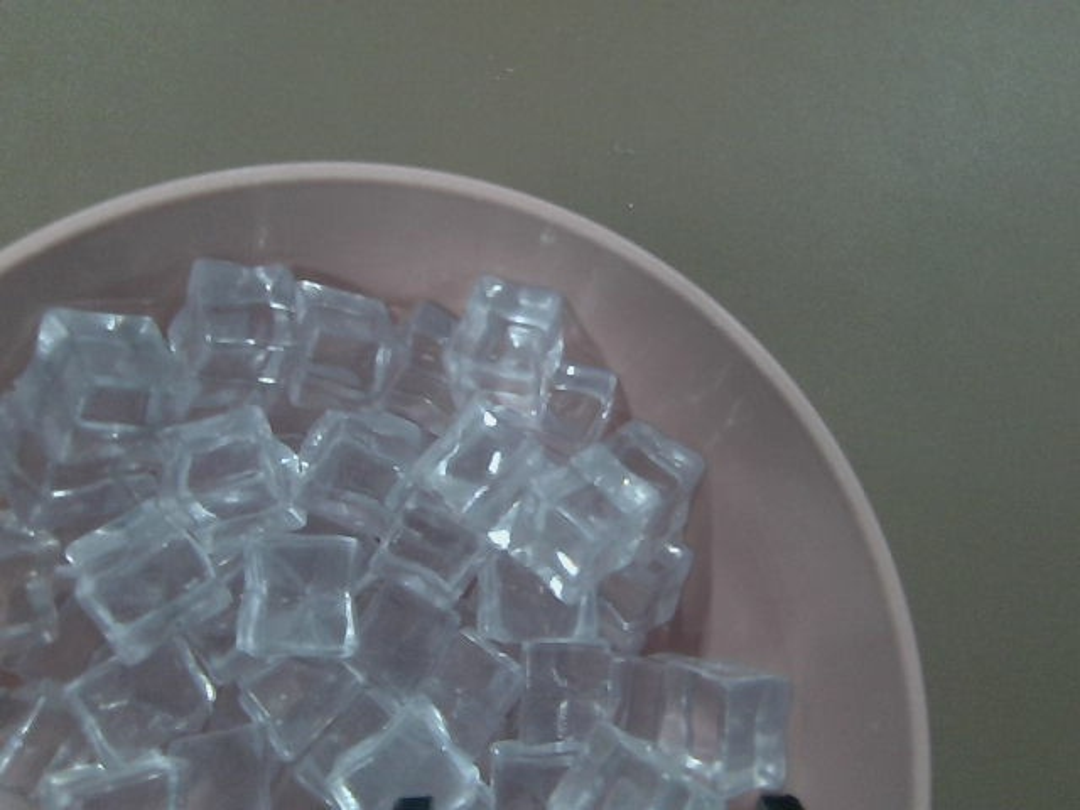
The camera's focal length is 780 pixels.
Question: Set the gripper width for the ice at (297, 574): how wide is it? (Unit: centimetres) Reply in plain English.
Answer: The ice at (297, 574) is roughly 2.2 centimetres across.

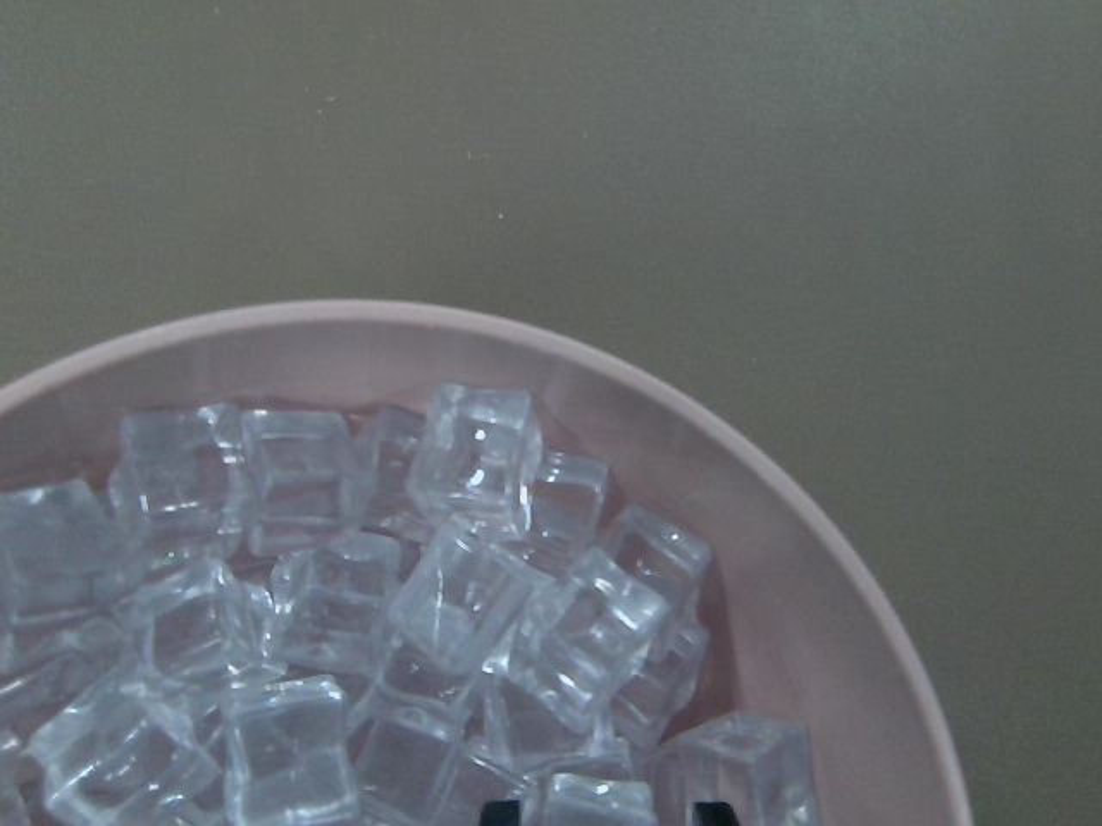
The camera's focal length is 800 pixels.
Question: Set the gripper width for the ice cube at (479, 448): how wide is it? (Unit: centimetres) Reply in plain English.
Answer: The ice cube at (479, 448) is roughly 2.4 centimetres across.

